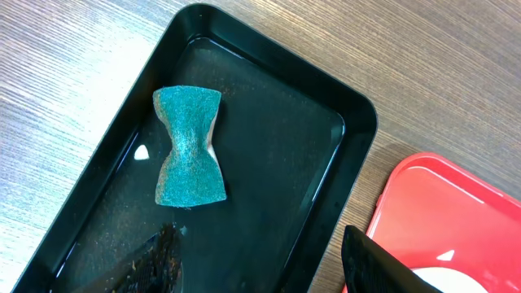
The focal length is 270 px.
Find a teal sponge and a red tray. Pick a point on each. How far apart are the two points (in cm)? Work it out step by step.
Teal sponge: pixel (190, 155), depth ≈ 19.2 cm
Red tray: pixel (444, 212), depth ≈ 28.1 cm
Gap across the image ≈ 25.8 cm
Depth gap = 28.1 - 19.2 = 8.9 cm
Total distance = √(gap across the image² + depth gap²) = √(25.8² + 8.9²) = 27.3 cm
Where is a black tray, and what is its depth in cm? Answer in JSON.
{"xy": [357, 122], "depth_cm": 24.3}
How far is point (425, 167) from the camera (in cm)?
27.7
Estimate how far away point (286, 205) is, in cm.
24.5
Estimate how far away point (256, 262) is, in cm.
23.6
